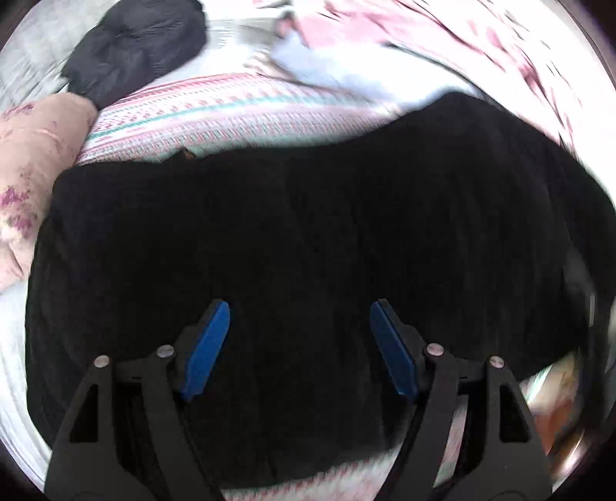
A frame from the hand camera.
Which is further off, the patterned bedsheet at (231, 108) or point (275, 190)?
patterned bedsheet at (231, 108)
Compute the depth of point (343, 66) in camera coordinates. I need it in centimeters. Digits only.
31.9
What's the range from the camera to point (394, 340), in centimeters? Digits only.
7.9
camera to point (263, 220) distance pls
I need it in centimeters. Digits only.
21.7
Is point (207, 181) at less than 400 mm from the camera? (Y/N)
Y.
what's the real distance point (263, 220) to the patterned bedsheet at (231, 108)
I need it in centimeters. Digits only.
24.7
